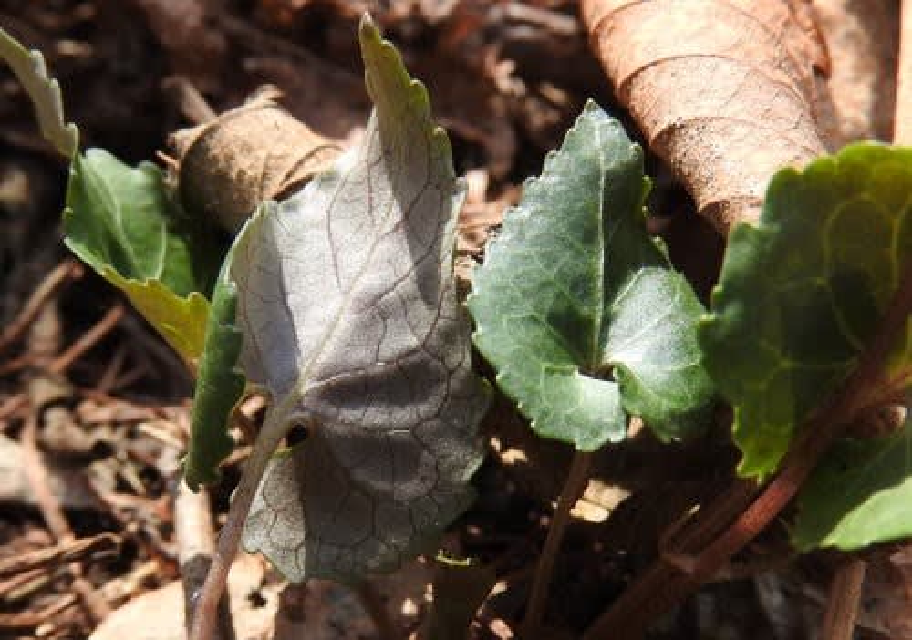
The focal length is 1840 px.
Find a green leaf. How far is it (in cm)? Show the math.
Pixel: (363, 347)
Edge pixels: (347, 577), (374, 30)
Span in pixels = sqrt((374 - 347)^2 + (577 - 30)^2) = 548 px
True span: about 4.4 cm
Depth = focal length * true span / span in pixels = 1840 * 4.4 / 548 = 14.8 cm
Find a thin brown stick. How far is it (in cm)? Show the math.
Pixel: (57, 516)
Edge pixels: (26, 420), (97, 620)
Span in pixels = sqrt((97 - 26)^2 + (620 - 420)^2) = 212 px
True span: about 2.0 cm
Depth = focal length * true span / span in pixels = 1840 * 2.0 / 212 = 17.4 cm
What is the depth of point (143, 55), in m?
0.211
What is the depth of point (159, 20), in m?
0.208
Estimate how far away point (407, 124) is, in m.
0.145
